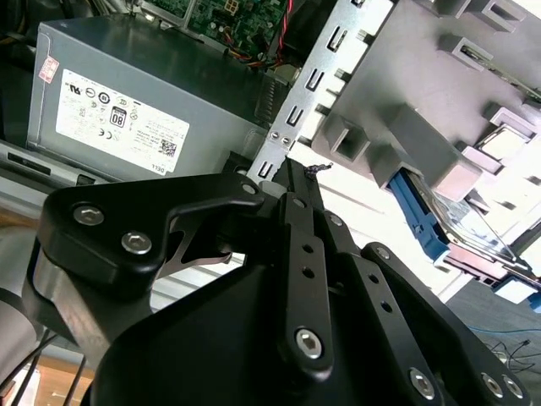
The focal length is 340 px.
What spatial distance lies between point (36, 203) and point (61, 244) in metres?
0.446

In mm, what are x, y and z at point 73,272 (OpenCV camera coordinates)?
(-42, 16, 72)

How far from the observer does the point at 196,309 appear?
0.226 ft

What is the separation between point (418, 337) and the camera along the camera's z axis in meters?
0.095

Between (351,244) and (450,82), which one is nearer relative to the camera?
(351,244)

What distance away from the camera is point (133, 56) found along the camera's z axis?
0.661 ft

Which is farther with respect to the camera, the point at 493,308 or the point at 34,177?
the point at 493,308

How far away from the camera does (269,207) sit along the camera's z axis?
0.119 metres

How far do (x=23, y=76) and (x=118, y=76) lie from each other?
0.663 ft

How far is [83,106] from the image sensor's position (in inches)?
7.95

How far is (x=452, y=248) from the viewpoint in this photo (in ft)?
0.827

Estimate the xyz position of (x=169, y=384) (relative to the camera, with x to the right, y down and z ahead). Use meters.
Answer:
(-0.016, 0.029, 0.053)

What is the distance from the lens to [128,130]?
0.209m

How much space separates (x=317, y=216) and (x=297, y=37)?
10.9 centimetres

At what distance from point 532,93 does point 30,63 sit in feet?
1.611

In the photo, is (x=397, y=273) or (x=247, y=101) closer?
(x=397, y=273)

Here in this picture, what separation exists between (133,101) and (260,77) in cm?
14.5

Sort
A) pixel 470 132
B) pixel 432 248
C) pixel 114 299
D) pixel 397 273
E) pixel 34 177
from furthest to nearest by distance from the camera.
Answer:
pixel 470 132 > pixel 432 248 > pixel 34 177 > pixel 397 273 > pixel 114 299

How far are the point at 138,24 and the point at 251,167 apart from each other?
0.163 meters

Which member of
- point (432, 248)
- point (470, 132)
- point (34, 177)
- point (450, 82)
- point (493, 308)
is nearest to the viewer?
point (34, 177)

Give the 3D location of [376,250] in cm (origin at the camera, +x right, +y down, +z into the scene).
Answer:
(3.7, 1.7, 11.7)

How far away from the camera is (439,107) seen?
343 mm

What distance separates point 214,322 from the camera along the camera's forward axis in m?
0.068
